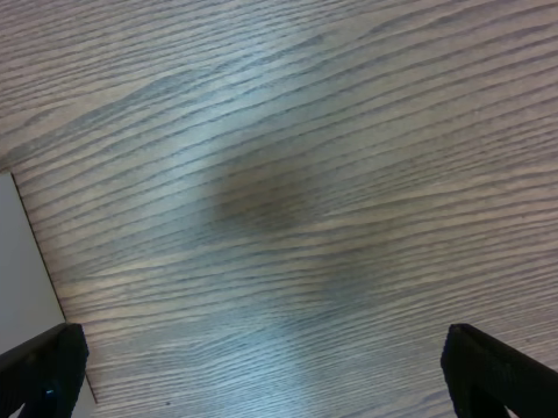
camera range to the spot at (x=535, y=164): 274 millimetres.
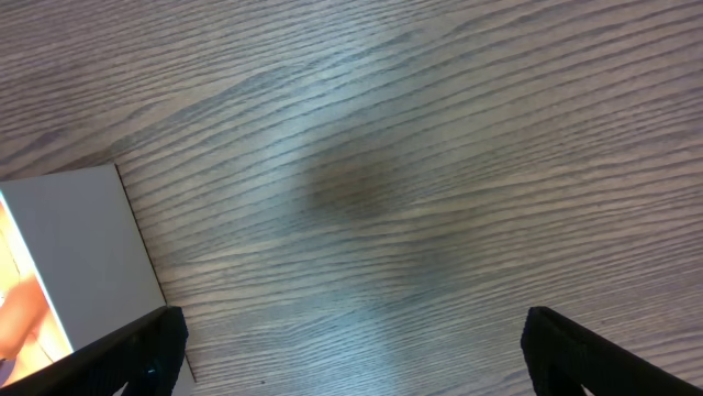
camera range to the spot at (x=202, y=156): 262 millimetres.
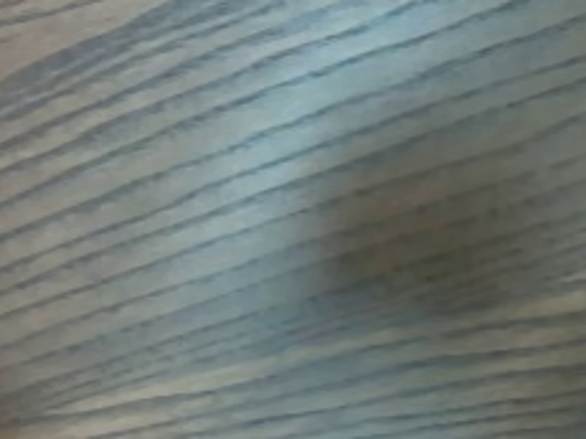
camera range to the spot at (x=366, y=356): 272 millimetres.
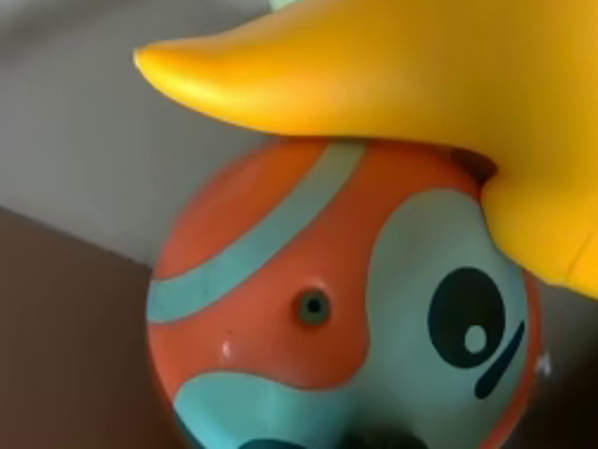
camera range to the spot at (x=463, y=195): 103 millimetres.
